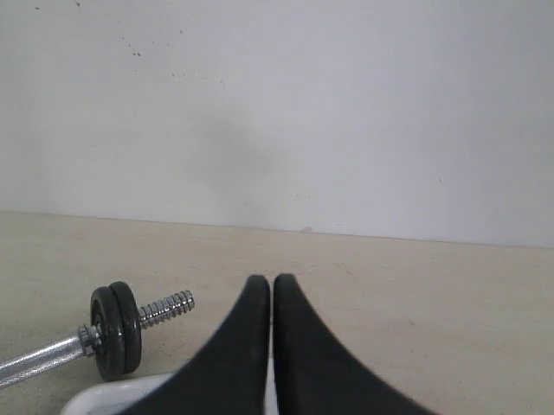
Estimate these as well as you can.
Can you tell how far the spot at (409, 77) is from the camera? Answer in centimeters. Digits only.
62.0
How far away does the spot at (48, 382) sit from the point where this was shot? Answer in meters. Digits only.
0.442
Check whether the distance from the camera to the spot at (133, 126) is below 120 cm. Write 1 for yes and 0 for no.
1
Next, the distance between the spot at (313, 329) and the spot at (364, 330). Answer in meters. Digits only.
0.429
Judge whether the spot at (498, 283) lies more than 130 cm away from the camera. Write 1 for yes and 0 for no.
0
